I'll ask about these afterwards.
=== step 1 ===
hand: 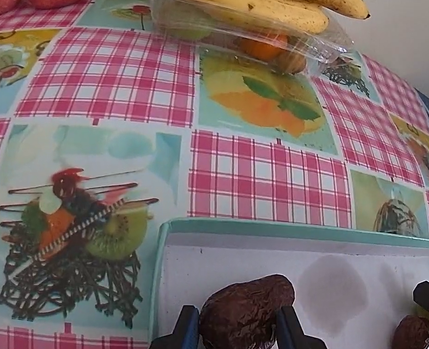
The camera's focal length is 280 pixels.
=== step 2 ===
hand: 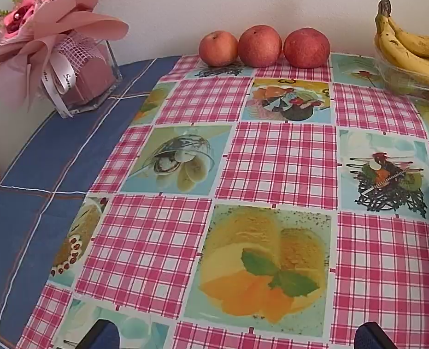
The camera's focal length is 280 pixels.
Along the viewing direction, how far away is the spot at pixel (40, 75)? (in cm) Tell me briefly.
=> The spot at pixel (40, 75) sits about 36.5 cm away.
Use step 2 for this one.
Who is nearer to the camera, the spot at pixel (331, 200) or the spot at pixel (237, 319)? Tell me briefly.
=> The spot at pixel (237, 319), by the look of it.
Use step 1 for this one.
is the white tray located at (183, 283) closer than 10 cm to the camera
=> No
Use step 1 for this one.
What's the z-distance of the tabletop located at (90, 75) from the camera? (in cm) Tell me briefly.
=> 17.7 cm or so.
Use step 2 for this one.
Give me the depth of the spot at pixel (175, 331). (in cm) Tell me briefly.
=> Around 19.2 cm.
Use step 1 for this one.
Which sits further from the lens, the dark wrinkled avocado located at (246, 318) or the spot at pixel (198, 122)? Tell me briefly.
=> The spot at pixel (198, 122) is the more distant one.
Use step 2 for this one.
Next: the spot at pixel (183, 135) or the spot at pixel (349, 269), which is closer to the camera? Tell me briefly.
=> Looks like the spot at pixel (349, 269).
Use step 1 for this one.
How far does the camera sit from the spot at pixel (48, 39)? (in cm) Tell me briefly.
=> About 19.1 cm.
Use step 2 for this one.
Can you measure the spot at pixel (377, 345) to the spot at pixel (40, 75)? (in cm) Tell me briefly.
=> Somewhere around 49.3 cm.
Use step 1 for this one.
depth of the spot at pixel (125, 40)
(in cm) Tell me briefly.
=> About 21.2 cm.
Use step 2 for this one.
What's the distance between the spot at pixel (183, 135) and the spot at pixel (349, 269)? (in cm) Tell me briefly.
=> They're about 24.7 cm apart.
